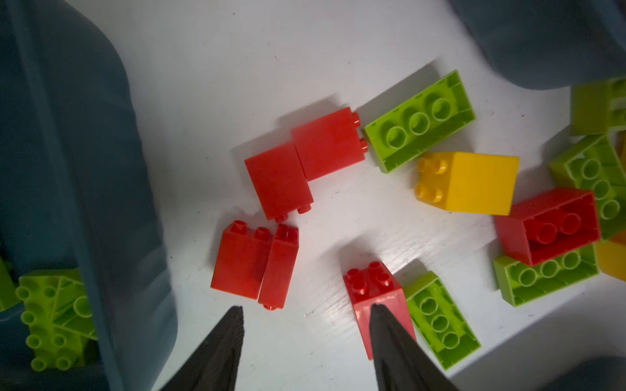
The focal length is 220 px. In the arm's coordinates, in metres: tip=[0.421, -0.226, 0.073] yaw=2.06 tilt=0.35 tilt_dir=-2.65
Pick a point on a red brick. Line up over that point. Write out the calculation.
Red brick: at (370, 287)
Where the gripper would land: (306, 256)
Gap right in the image ≈ 0.041 m
Gap up in the image ≈ -0.012 m
Image right, in the arm's axes = (cos(yaw), sin(yaw)) = (cos(2.06), sin(2.06)) = (-0.470, 0.883)
Image up, in the arm's axes = (-sin(yaw), cos(yaw)) = (-0.883, -0.470)
Move = gap right · image right + gap up · image up = 0.041 · (-0.470, 0.883) + (-0.012) · (-0.883, -0.470) = (-0.009, 0.042) m
New position = tip + move = (0.421, -0.226) + (-0.009, 0.042) = (0.412, -0.184) m
Length of the move = √((-0.009)² + 0.042²) = 0.043 m
Lined up already (within 0.02 m)? 0.043 ≥ 0.02, so no
